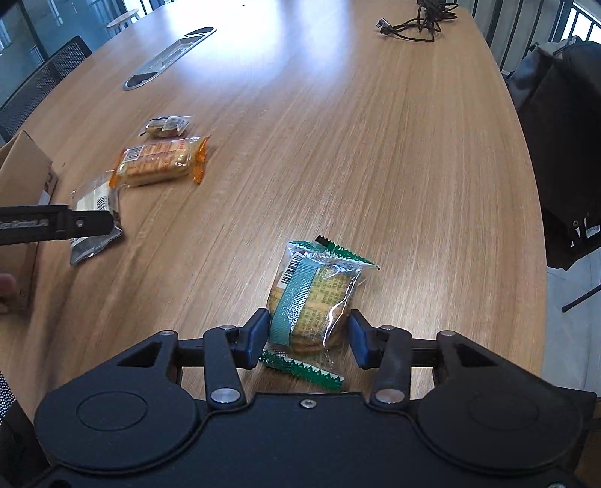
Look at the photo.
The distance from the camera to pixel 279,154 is 25 cm.
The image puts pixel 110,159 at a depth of 27 cm.
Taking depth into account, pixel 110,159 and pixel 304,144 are 24 cm apart.
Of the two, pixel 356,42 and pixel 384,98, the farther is pixel 356,42.
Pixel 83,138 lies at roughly 31 cm from the camera.
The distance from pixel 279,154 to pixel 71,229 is 18 cm.
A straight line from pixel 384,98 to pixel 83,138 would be 44 cm long.
